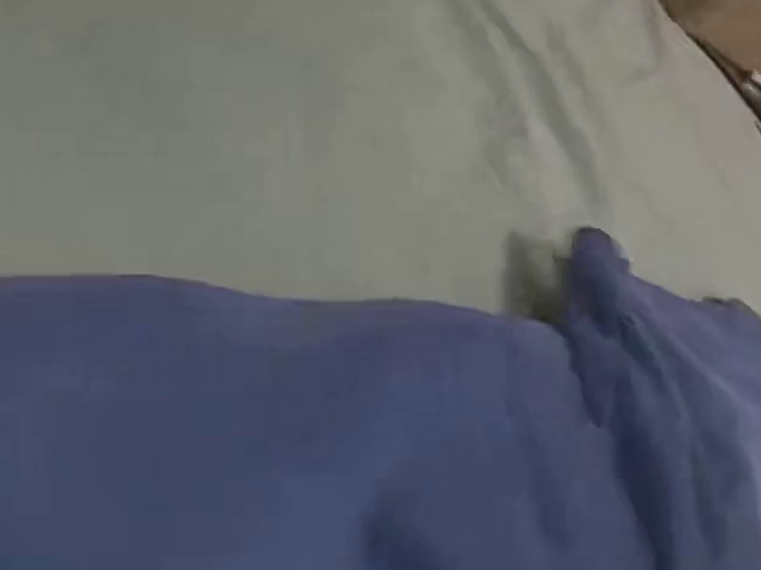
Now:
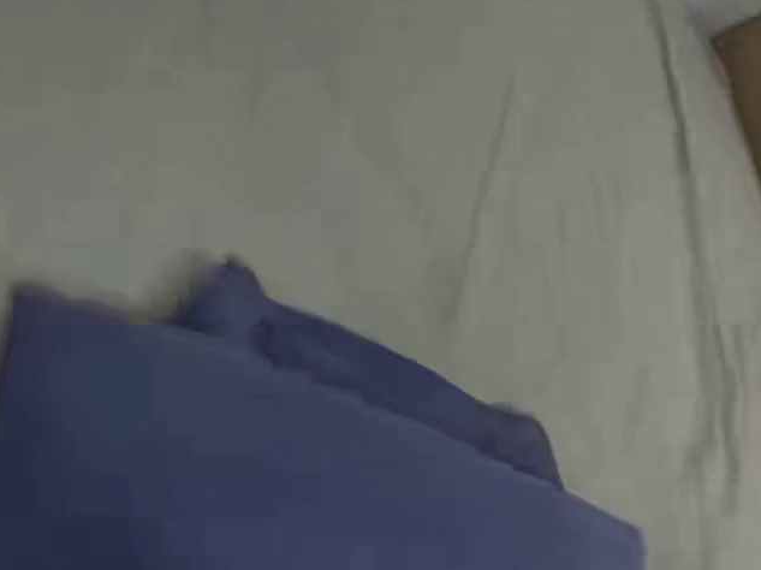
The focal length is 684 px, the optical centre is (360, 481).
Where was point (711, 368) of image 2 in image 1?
[498, 58]
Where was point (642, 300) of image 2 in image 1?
[315, 1]
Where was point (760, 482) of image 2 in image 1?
[655, 178]
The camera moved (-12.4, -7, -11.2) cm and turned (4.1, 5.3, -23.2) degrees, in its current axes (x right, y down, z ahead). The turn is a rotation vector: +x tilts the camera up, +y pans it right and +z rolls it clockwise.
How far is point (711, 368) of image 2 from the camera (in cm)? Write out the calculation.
Match in image 1: (498, 58)
Lens distortion: too large to triangulate
Depth by eye ≈ 41.6 cm
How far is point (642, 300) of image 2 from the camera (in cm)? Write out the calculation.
Match in image 1: (315, 1)
Lens distortion: too large to triangulate
Depth by eye ≈ 35.7 cm
